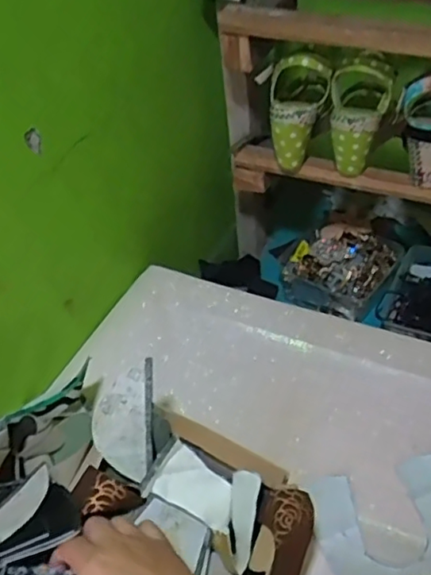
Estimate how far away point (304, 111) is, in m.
0.766
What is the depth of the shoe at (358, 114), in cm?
77.7
